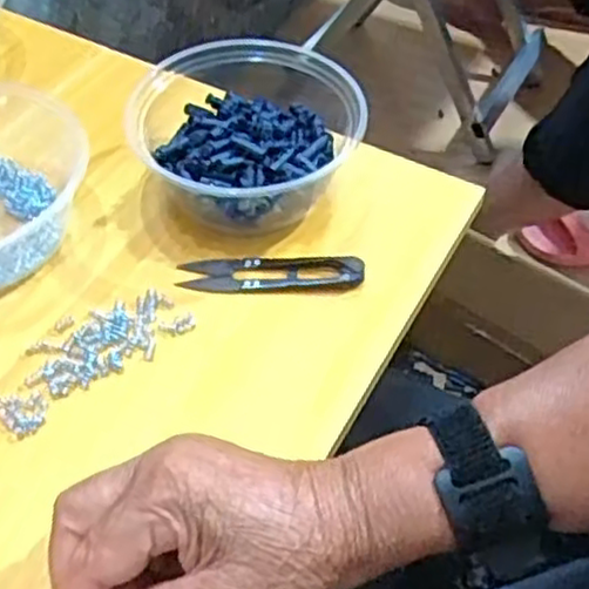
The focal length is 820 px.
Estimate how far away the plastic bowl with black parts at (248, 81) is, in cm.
48.1
